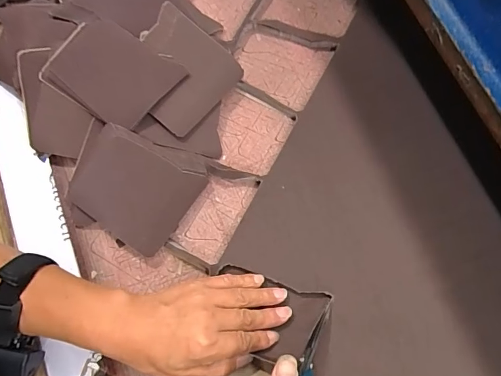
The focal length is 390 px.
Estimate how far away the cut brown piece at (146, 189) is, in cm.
40.4
